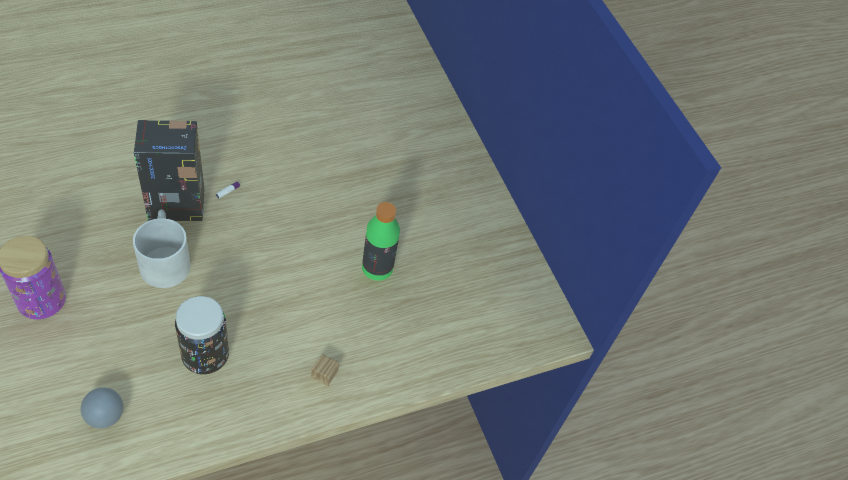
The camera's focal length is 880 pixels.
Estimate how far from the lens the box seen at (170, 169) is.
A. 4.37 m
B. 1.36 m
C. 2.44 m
B
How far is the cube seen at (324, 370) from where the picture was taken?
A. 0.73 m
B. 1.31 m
B
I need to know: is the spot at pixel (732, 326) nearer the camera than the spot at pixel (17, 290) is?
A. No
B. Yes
A
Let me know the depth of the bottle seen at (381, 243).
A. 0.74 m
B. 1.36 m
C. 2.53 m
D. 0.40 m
B
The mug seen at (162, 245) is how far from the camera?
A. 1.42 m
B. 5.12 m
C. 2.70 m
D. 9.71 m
A
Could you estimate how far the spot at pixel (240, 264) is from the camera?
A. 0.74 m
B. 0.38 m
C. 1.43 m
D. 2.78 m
C
